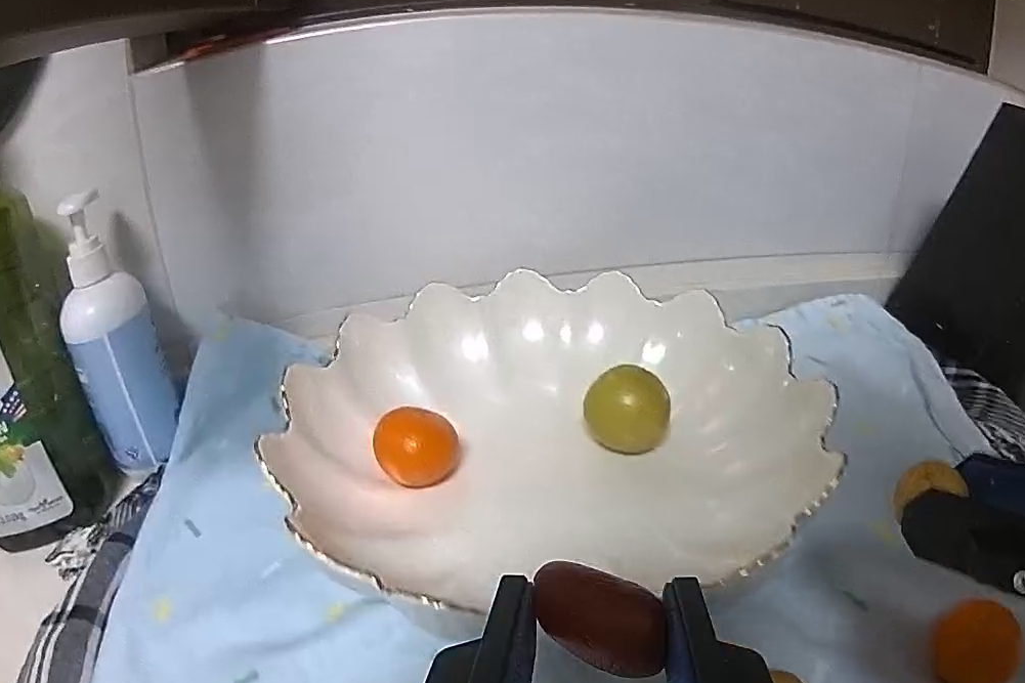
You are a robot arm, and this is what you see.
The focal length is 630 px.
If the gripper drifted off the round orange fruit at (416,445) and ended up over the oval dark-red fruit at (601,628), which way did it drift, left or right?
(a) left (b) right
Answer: b
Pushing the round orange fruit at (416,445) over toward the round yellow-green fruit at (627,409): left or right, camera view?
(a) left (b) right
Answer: b
